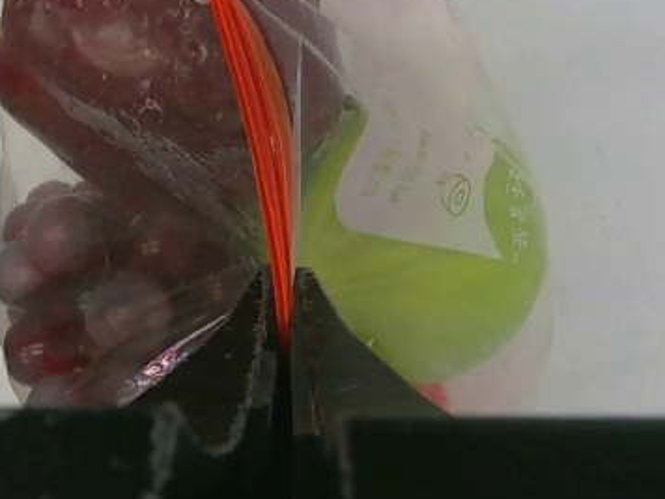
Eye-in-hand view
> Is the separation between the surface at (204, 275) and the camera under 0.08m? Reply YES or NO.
NO.
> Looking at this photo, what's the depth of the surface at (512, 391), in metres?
0.330
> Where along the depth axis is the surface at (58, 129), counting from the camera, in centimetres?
16.9
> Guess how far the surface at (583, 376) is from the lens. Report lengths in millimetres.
343
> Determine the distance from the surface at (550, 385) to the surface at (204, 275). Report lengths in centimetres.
21.9
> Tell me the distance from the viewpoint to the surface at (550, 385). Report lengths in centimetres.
33.8
